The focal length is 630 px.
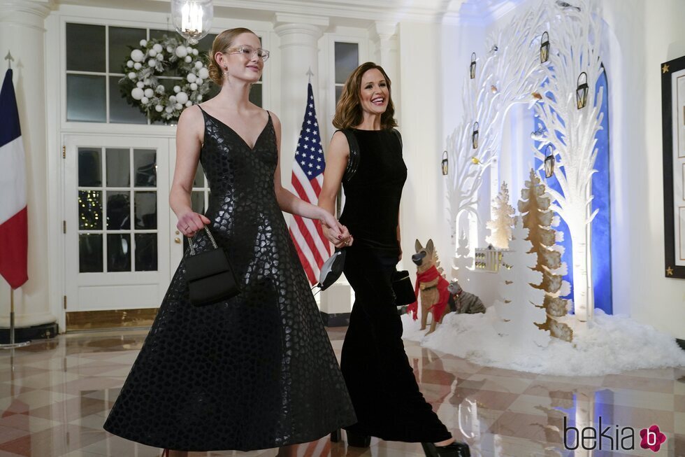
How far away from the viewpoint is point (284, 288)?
1942 mm

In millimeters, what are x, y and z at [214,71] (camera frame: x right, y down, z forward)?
(-427, -521, 2111)

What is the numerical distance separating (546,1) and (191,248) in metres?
4.04

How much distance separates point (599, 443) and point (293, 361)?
5.22 feet

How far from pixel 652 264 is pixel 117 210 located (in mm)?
5003

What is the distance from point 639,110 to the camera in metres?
5.02

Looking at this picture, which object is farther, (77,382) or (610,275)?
(610,275)

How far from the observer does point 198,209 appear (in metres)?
6.73

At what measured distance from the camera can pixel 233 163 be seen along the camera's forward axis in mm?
2006

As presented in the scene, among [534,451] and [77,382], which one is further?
[77,382]

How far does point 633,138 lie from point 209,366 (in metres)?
4.36

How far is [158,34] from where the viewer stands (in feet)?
21.8

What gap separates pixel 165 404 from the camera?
187 centimetres

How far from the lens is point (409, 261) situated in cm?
670

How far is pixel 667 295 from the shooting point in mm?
4746

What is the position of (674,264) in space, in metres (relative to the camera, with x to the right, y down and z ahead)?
(2.42, 0.26, 4.62)

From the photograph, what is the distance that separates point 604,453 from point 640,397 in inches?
40.6

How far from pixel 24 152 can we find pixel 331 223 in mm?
4765

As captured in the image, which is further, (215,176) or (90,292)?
(90,292)

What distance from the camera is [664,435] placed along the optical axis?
2.78 meters

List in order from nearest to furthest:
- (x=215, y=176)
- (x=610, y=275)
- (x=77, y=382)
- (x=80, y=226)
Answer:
1. (x=215, y=176)
2. (x=77, y=382)
3. (x=610, y=275)
4. (x=80, y=226)

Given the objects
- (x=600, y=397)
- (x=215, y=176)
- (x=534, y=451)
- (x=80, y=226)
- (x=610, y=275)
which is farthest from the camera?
(x=80, y=226)

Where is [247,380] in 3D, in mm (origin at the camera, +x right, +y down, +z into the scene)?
(-284, 452, 1888)
